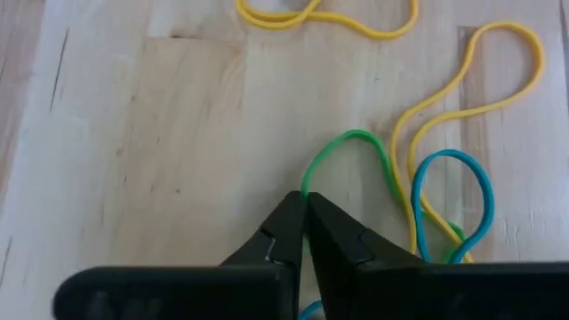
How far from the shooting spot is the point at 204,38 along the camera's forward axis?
0.120m

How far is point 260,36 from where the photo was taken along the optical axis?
0.393 feet

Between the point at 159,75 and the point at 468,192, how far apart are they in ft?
0.429

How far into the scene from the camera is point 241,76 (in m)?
0.118

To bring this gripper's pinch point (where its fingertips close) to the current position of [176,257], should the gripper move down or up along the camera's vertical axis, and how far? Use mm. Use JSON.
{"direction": "down", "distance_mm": 19}

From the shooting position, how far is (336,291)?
71mm

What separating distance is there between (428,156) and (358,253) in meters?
0.063

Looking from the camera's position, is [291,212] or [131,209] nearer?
[291,212]

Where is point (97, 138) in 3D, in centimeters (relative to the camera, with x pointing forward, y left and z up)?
(11.5, 7.4, 0.8)

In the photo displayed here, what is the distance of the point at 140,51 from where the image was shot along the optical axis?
0.120 metres

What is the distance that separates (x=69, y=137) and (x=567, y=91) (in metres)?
0.201

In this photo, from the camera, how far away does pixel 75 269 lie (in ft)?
0.355

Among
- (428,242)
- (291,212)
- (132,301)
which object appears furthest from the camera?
(428,242)

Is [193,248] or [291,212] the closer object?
[291,212]

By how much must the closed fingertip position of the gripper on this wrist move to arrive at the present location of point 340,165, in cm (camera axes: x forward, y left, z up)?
(0.3, -1.2, 1.6)

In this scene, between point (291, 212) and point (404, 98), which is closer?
point (291, 212)

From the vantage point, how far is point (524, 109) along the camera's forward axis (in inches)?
4.49

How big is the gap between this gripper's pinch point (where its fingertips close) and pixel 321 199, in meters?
0.013

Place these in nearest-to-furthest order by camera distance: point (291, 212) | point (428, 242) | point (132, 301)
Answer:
1. point (132, 301)
2. point (291, 212)
3. point (428, 242)

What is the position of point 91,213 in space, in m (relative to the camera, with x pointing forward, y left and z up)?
(0.111, 0.074, -0.021)

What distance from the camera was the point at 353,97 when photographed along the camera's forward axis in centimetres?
11.6

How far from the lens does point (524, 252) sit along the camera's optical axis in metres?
0.106

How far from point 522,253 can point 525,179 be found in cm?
2.8

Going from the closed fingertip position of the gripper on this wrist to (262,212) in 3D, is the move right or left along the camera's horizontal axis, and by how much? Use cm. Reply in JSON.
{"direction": "left", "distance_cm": 1.8}

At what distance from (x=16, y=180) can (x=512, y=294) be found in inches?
6.10

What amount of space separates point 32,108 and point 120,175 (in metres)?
0.048

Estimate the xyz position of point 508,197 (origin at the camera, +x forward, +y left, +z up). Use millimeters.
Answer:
(109, -87, -15)
